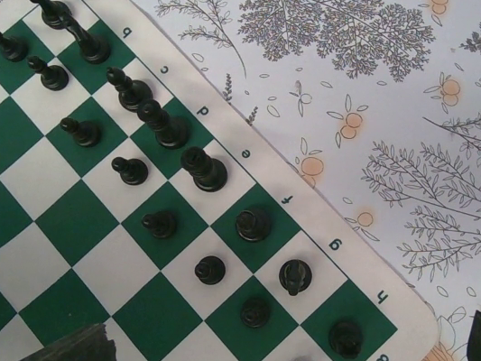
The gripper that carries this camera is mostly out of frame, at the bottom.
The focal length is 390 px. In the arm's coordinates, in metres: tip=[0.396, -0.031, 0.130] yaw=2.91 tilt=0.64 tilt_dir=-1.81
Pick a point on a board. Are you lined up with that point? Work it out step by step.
Board: at (38, 262)
Where the gripper would land if lowered vertically: (302, 312)
Error right in the picture ≈ -0.152 m
Error up in the picture ≈ 0.029 m
Picture right, in the arm's axes = (cos(yaw), sin(yaw)) = (cos(2.91), sin(2.91)) = (-0.973, 0.230)
Picture up, in the arm's axes = (-sin(yaw), cos(yaw)) = (-0.230, -0.973)
Move = error right * picture right + error up * picture up = -0.152 * (-0.973, 0.230) + 0.029 * (-0.230, -0.973) = (0.141, -0.063) m
Goal = tip + move = (0.396, -0.031) + (0.141, -0.063) = (0.537, -0.094) m
Length of the move = sqrt(0.141^2 + (-0.063)^2) = 0.154 m
Lined up (within 0.02 m)? 0.154 >= 0.02, so no
